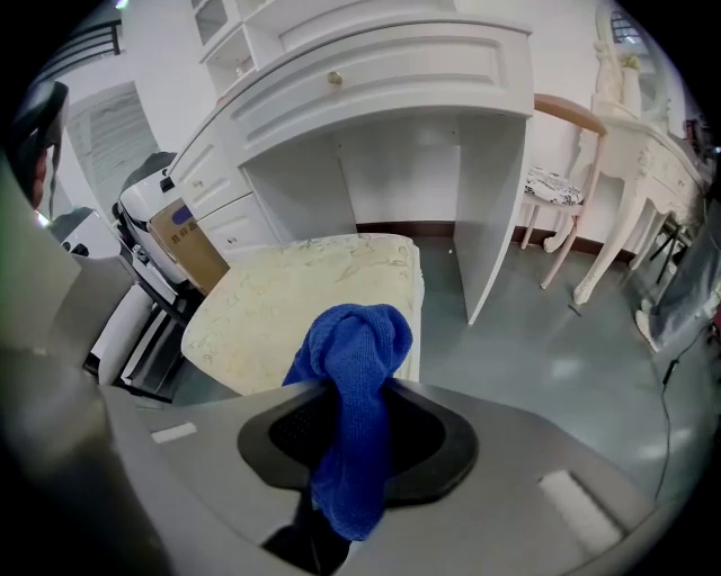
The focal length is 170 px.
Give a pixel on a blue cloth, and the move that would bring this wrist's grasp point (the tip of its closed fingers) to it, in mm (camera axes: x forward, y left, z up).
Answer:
(355,377), offset (-21, -2, 7)

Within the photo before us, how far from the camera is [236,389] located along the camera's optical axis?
12.9 cm

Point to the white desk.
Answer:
(371,84)

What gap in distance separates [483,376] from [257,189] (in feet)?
2.759

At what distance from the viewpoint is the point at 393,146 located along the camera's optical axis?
2.093 ft

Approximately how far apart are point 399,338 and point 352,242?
0.519ft

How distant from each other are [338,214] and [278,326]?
76.8 cm

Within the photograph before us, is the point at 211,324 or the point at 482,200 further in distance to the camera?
the point at 482,200

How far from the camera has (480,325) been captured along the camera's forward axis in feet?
1.747

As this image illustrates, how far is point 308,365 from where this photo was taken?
10.1cm

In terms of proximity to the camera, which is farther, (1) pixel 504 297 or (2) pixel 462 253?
(2) pixel 462 253

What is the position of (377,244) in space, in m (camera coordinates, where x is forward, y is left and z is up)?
(0.211, -0.018, 0.060)

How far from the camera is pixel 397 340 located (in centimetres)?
10.7

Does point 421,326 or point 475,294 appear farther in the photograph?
point 421,326

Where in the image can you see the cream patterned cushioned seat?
(305, 306)

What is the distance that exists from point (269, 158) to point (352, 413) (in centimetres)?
59.3

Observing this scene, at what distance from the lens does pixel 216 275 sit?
0.789 meters

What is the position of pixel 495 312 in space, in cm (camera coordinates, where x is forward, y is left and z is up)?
(54.7, -49.4, -7.6)

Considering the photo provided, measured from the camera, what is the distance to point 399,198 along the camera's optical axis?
81.9 centimetres

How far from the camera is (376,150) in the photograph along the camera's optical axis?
667 millimetres
